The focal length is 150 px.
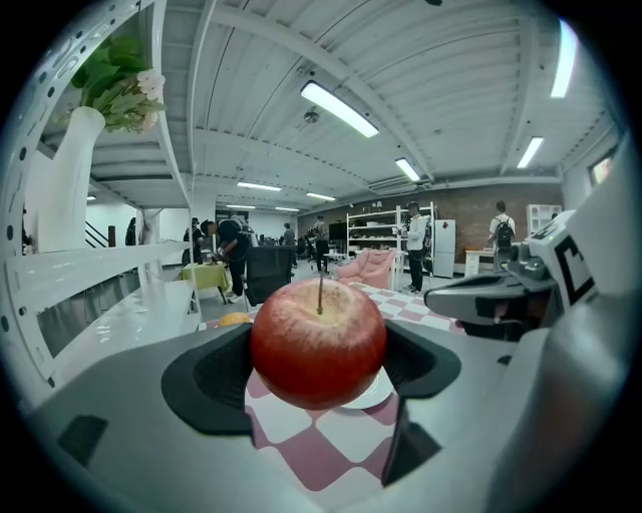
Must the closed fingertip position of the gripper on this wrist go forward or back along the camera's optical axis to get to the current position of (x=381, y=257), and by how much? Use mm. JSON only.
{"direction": "forward", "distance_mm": 2058}

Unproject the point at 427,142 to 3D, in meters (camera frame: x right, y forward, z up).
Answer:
(2.053, 2.120, 2.074)

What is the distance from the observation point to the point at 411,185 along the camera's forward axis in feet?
12.298

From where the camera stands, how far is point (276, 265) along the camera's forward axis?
1.496 meters

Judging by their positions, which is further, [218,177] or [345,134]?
[218,177]

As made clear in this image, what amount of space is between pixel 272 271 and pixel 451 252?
406.8 cm

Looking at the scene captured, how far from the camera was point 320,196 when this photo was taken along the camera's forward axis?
16.084ft

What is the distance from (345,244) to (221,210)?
4.439 metres

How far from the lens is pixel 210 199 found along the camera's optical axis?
391.6cm

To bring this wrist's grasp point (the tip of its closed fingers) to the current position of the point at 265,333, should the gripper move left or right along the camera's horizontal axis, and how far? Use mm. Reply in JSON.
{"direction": "left", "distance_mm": 32}

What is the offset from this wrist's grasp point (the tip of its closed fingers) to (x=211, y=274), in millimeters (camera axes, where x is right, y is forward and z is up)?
(-1625, 1879, -274)

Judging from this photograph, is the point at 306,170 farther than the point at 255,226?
No

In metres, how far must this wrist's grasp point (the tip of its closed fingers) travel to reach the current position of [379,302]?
0.579

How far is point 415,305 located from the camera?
538 mm

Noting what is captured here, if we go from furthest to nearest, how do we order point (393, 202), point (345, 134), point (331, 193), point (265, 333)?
1. point (331, 193)
2. point (393, 202)
3. point (345, 134)
4. point (265, 333)

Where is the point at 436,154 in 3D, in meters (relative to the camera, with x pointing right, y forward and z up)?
(2.521, 2.422, 2.094)

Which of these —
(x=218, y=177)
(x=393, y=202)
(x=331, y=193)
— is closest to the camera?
(x=218, y=177)

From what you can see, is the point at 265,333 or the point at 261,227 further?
the point at 261,227

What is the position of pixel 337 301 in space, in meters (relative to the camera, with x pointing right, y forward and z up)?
(0.008, 0.067, -0.022)

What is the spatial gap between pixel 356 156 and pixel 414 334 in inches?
144.72

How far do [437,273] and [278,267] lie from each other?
3920 millimetres

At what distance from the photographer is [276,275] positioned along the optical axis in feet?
5.001

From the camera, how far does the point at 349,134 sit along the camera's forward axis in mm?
2216

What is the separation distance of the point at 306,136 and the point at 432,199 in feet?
12.392

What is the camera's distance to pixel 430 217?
11.264 feet

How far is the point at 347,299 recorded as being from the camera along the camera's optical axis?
68mm

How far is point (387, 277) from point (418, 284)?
1.030m
